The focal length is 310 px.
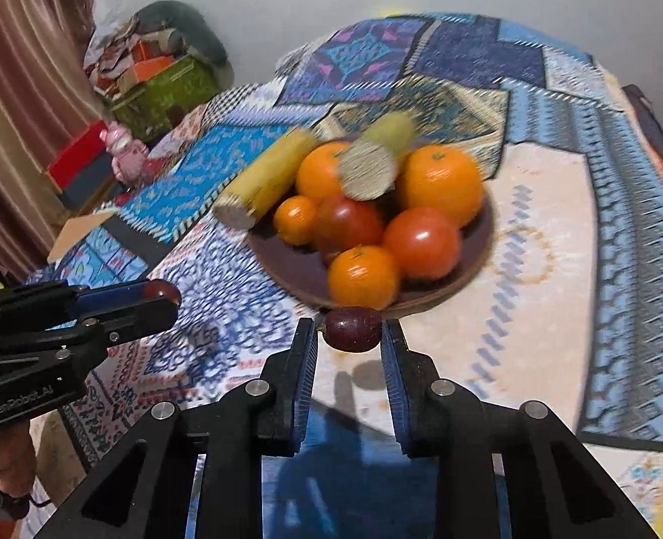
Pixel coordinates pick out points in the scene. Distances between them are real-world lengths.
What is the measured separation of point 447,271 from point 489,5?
1314mm

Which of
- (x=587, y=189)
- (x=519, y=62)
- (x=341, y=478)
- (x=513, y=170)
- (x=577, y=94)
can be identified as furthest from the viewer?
(x=519, y=62)

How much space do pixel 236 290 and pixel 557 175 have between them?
284 mm

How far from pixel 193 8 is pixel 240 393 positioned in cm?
172.6

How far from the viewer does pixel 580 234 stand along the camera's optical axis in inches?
6.76

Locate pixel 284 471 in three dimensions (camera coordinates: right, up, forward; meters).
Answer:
(-0.025, -0.104, 0.135)

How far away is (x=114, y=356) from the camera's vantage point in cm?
19.2

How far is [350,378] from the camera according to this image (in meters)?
0.166

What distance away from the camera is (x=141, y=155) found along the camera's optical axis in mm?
810

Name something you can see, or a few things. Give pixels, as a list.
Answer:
- curtain [12,121]

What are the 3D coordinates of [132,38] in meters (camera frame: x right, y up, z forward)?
(-1.090, 1.204, 1.051)

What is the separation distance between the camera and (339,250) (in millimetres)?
188

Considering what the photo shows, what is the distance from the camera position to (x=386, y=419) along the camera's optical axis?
148mm

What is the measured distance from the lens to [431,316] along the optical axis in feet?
0.589

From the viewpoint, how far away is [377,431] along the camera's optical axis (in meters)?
0.145

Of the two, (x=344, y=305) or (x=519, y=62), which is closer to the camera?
(x=344, y=305)

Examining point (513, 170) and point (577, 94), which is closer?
point (513, 170)

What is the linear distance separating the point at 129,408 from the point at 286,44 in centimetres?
153.7
